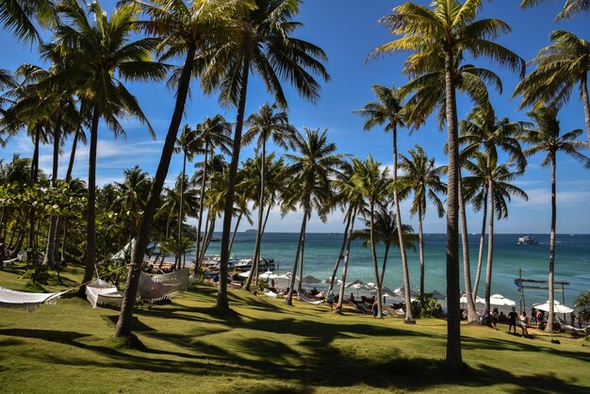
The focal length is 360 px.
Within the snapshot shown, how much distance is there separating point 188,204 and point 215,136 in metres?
11.9

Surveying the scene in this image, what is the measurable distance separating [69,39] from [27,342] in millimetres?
8639

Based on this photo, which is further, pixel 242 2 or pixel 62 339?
pixel 242 2

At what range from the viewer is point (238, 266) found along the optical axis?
6412 centimetres

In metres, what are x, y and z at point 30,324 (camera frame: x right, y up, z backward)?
(-6.51, -3.14, -8.79)

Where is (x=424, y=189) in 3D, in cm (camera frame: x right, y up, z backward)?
(955, 52, -2631)

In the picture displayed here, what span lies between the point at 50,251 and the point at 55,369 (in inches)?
604

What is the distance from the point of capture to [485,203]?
25.6 metres

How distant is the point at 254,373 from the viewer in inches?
297

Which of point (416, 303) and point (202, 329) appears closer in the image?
point (202, 329)

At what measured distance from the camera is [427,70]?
1218cm

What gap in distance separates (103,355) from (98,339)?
3.65 ft

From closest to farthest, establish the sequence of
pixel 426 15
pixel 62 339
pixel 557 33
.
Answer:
pixel 62 339, pixel 426 15, pixel 557 33

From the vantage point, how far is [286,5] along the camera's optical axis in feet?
47.0

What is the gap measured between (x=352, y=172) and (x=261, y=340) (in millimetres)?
19317

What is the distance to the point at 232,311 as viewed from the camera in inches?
561

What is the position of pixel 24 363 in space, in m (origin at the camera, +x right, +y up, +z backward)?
(-4.73, -2.90, -6.23)

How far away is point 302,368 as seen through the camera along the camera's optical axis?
839 cm

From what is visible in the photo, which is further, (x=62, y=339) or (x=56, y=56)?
(x=56, y=56)

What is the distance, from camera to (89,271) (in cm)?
1264

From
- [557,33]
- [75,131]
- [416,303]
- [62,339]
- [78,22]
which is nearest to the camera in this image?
[62,339]

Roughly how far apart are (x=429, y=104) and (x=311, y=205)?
17.5 meters

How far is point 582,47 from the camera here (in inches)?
527
